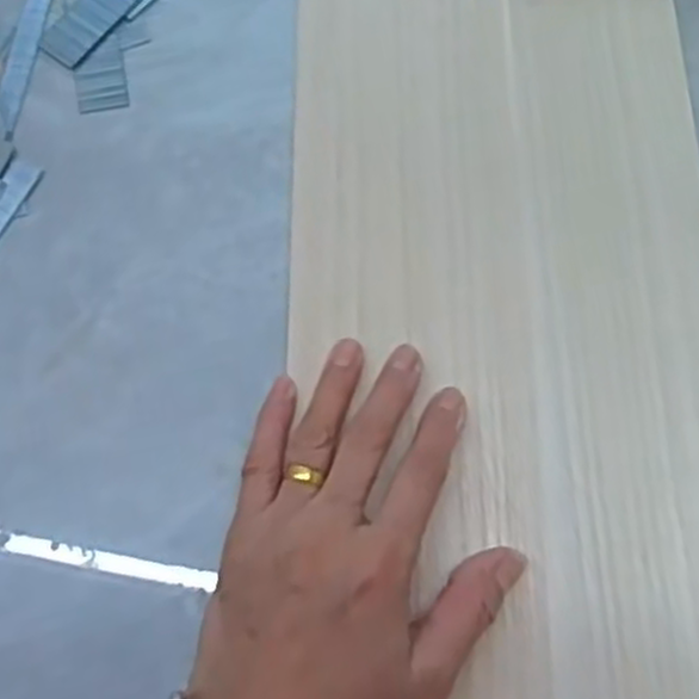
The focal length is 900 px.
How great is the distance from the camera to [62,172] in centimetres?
41.2

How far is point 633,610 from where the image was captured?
37.6 centimetres

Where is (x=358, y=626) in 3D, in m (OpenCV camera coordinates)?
(0.003, 0.095, 0.331)

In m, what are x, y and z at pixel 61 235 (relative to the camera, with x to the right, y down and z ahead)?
(-0.132, -0.052, 0.407)

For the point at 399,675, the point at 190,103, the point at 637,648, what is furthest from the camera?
the point at 190,103

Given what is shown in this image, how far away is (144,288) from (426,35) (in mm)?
190

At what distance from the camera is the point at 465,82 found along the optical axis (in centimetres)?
43.9

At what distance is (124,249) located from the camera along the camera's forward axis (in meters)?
0.408

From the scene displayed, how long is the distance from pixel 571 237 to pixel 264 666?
0.225m

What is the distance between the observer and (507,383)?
0.398 metres

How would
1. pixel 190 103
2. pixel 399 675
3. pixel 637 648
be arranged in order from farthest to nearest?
pixel 190 103 > pixel 637 648 > pixel 399 675

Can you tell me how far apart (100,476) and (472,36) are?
10.89 inches

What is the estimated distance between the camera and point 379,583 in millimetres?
336

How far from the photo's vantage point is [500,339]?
0.403m

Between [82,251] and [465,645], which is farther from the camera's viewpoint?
[82,251]

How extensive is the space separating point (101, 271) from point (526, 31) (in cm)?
24.3

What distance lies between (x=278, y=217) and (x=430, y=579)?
0.169 metres

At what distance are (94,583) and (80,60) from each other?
246 mm

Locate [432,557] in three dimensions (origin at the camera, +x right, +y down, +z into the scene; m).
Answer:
(0.032, 0.081, 0.376)

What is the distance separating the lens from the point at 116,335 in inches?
15.61

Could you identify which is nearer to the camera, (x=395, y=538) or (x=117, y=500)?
(x=395, y=538)

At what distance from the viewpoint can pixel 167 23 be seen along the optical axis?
0.441 m
